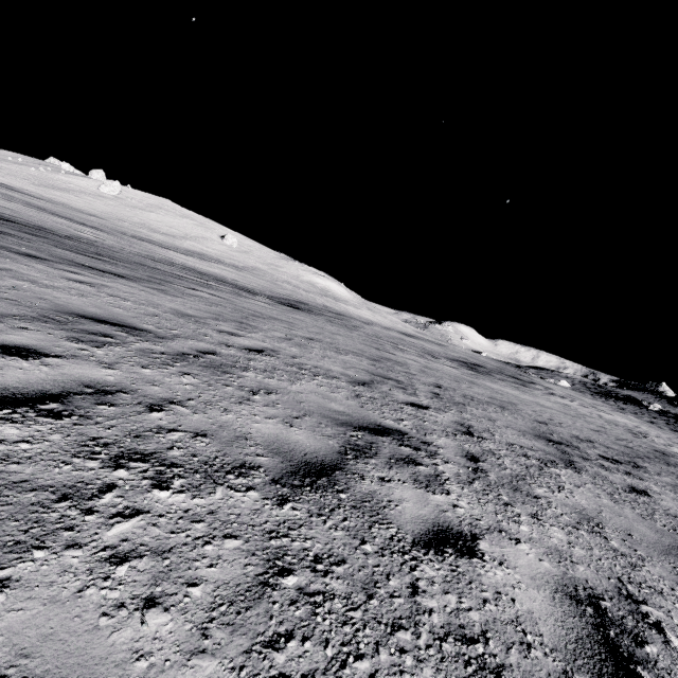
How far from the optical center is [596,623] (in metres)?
2.21

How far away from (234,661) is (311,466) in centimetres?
164

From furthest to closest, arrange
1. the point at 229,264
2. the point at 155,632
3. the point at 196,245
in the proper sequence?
the point at 196,245
the point at 229,264
the point at 155,632

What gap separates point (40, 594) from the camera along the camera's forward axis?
128cm

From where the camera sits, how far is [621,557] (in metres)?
3.25

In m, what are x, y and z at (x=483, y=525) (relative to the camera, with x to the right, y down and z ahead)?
(1.25, 1.62, 2.94)

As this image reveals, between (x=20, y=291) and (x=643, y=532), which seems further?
(x=20, y=291)

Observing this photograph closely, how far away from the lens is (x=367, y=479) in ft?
9.95

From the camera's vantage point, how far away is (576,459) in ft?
22.5

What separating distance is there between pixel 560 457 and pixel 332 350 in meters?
5.91

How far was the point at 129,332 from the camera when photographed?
4.86 meters

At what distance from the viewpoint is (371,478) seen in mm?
3078

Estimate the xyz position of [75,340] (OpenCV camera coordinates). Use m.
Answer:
(-2.99, 0.02, 3.85)

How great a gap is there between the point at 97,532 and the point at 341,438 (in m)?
2.44

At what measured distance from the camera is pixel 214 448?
2.67 meters

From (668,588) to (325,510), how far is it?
321cm

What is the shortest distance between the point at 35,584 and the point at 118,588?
0.29 metres

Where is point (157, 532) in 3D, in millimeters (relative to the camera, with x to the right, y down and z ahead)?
(-927, 986, 1729)

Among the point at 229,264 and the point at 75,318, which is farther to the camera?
the point at 229,264

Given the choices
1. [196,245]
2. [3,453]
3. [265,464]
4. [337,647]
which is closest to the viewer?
[337,647]

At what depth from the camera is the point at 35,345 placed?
3.36m

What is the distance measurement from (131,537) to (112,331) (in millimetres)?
3803

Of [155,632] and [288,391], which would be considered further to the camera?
[288,391]
